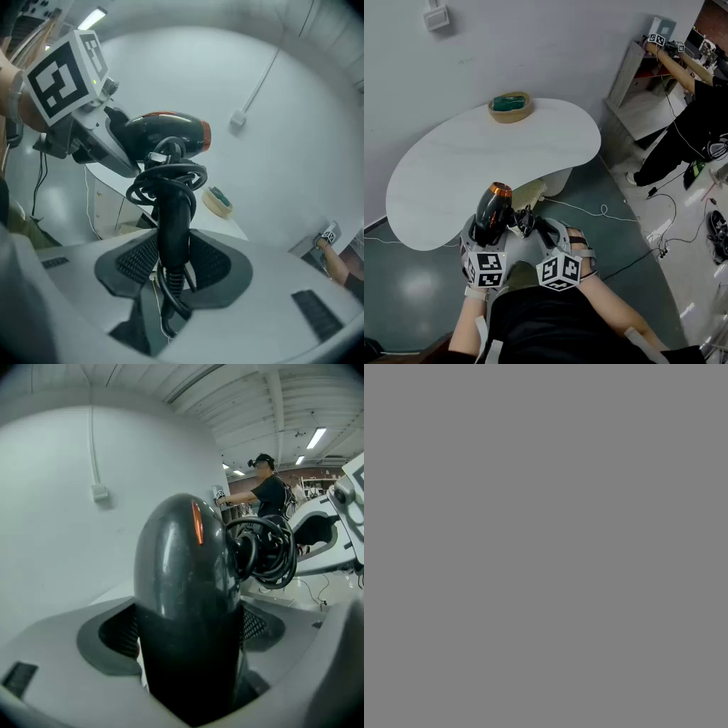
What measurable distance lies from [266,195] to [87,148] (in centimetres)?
95.8

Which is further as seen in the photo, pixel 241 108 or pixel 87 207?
pixel 87 207

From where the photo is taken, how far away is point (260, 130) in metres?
0.62

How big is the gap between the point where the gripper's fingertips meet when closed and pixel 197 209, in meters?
0.51

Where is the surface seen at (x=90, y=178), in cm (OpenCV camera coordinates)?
(-77.4, -2.5, 73.8)

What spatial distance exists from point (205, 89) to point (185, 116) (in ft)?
2.81

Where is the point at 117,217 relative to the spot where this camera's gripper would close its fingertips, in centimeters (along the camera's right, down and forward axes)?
(-39.7, 17.7, 49.8)

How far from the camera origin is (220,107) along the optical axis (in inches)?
26.77

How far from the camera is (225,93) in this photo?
2.099 ft

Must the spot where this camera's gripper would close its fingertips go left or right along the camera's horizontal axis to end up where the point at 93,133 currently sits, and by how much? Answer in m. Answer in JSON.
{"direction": "left", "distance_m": 0.083}

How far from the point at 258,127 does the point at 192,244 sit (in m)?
0.86

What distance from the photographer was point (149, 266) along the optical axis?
0.265 ft

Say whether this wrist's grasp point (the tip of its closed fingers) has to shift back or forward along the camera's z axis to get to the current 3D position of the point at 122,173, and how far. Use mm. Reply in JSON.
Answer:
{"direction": "forward", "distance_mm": 30}

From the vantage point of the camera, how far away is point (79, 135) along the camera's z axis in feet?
0.28

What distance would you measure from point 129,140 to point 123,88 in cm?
153.2

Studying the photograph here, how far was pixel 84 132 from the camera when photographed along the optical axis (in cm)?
8.2

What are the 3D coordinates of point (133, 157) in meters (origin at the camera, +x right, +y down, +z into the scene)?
(-0.068, -0.034, 0.140)

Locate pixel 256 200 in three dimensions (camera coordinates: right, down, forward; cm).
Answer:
(56.7, 13.8, 72.2)

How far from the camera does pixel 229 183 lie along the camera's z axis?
0.78 meters

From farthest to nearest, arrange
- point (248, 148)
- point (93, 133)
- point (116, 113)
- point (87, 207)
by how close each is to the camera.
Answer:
point (87, 207) > point (248, 148) > point (116, 113) > point (93, 133)

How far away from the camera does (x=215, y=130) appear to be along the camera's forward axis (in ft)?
2.41

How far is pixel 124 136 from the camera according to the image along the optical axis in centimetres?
13.1

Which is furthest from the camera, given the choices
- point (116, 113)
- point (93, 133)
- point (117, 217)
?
point (117, 217)

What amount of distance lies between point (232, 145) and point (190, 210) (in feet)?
2.50

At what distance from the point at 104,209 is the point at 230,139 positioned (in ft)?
3.23

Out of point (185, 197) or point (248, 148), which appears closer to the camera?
point (185, 197)

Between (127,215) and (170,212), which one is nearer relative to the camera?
(170,212)
